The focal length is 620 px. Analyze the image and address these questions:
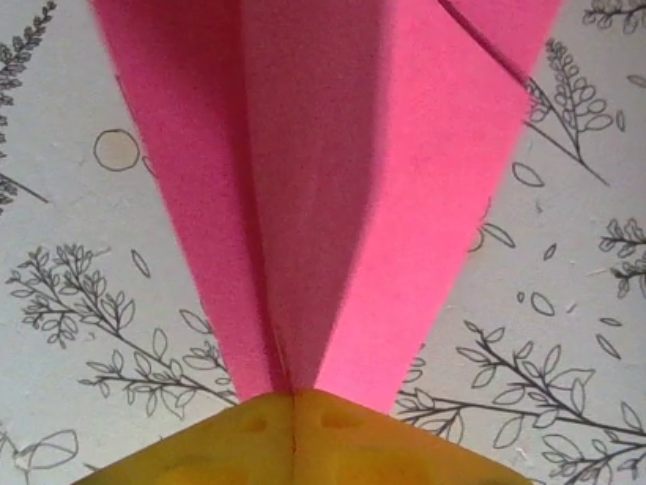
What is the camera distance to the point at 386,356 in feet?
0.366

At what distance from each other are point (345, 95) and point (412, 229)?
1.03 inches

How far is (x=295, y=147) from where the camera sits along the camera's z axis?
106mm

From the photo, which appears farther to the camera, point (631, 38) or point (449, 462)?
point (631, 38)

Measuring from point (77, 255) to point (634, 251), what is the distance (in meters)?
0.102

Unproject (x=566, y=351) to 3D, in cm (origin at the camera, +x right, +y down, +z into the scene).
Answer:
(4.4, 2.0, 11.6)

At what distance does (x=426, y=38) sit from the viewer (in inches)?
4.19

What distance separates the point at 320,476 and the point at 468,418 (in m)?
0.055

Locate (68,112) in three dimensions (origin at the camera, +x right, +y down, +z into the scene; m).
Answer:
(-0.048, -0.024, 0.111)

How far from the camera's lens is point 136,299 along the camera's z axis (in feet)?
0.370

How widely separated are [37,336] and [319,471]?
0.223 feet

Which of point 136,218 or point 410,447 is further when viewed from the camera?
point 136,218

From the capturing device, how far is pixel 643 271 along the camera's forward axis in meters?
0.116

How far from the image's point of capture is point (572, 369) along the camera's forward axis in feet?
0.382

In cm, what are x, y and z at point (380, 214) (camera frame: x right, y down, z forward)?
(1.0, -0.5, 10.7)

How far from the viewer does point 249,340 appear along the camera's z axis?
0.112 m

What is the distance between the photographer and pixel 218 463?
72 millimetres

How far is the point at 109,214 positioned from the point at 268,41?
0.043m

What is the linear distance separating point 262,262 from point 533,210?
0.050 metres

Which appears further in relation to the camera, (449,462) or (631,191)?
(631,191)

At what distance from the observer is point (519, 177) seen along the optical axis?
4.51 inches
